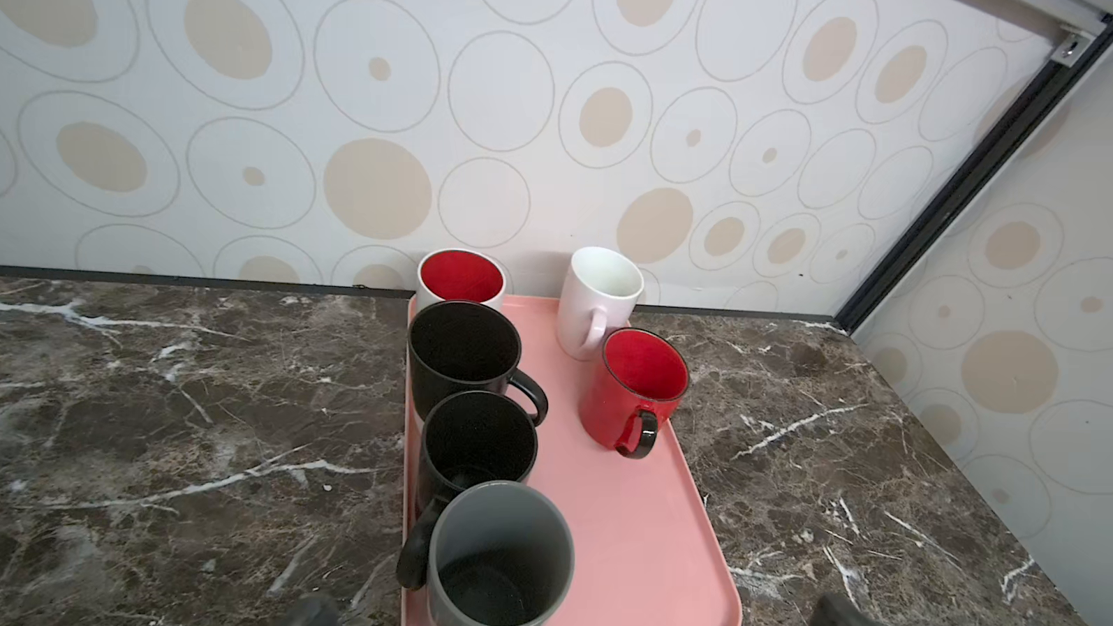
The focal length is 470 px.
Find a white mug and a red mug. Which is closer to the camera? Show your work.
White mug: pixel (616, 277), depth ≈ 51.9 cm
Red mug: pixel (649, 399), depth ≈ 40.6 cm
Compare the depths: 40.6 < 51.9
Closer to the camera: red mug
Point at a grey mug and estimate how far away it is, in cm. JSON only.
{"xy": [500, 550], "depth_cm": 33.6}
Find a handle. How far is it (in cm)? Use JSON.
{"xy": [639, 451], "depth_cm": 41.0}
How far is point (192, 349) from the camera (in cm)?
41.7
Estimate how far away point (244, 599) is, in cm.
30.9
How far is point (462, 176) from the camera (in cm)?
50.5
